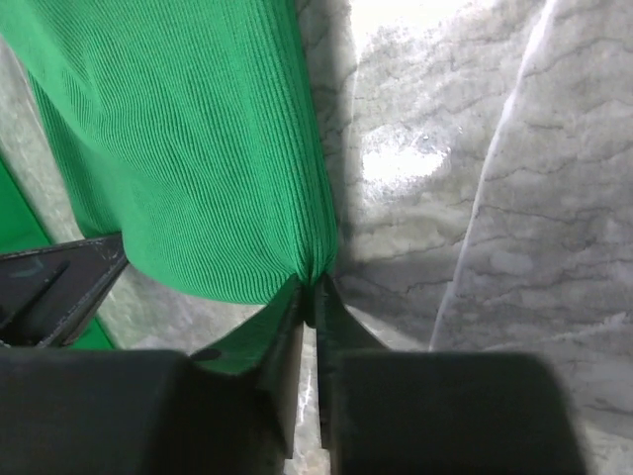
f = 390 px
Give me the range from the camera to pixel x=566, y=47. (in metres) 0.073
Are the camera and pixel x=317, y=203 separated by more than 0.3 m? No
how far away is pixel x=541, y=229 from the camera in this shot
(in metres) 0.091
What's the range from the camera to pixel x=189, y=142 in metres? 0.139
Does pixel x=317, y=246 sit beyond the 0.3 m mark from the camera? No
